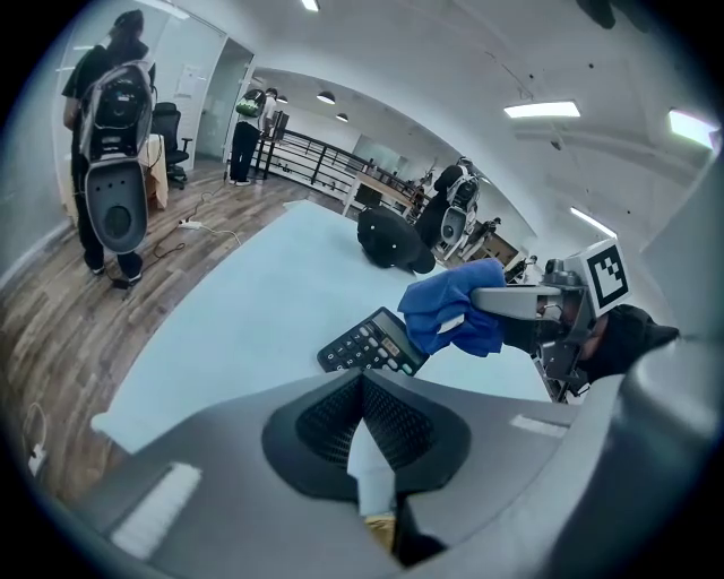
[request] What is the Euclidean distance between the cloth @ (453,308) and the table @ (238,305)?
(A) 291 mm
(B) 598 mm
[reply] A
[request] What's the length of the vector from pixel (258,292) to pixel (480,288)?
(A) 313 mm
(B) 696 mm
(C) 467 mm
[reply] A
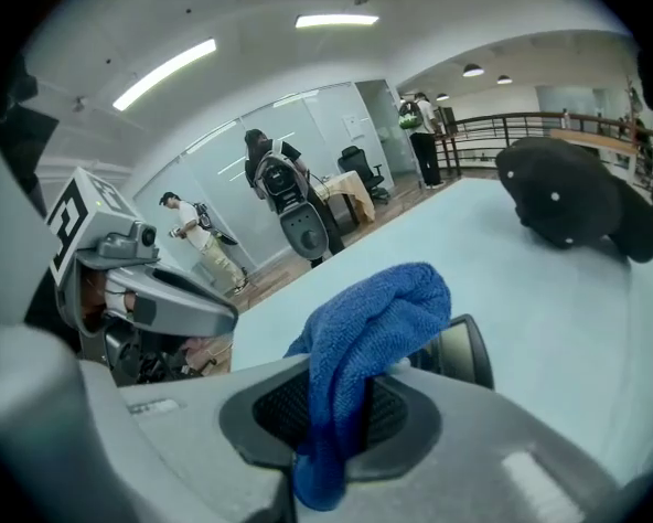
[request] What is the Euclidean distance between pixel (261,239) and pixel (477,266)?
(A) 3009 mm
(B) 661 mm
(C) 1410 mm
[reply] A
[request] What's the length of the vector from pixel (243,298) to pixel (239,143)?
(A) 2435 mm
(B) 1722 mm
[reply] A
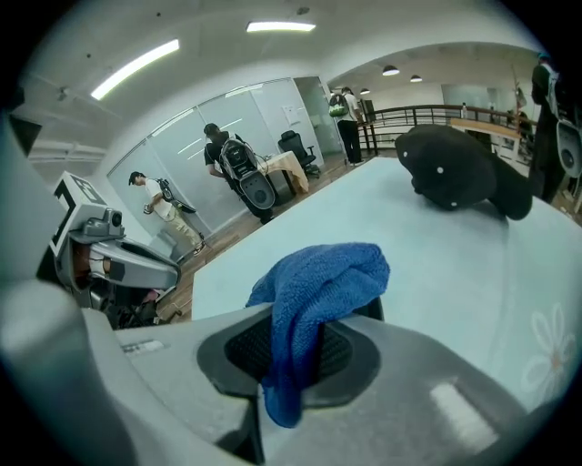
[request] What is the Euclidean distance between pixel (354,171) and pixel (241,208)?
(A) 818 mm
(B) 2804 mm
(C) 442 mm
(D) 1514 mm
[reply] B
[request] What's the length of the vector from pixel (305,157) to pixel (311,181)?
(A) 555 mm
(B) 1156 mm
[reply] A
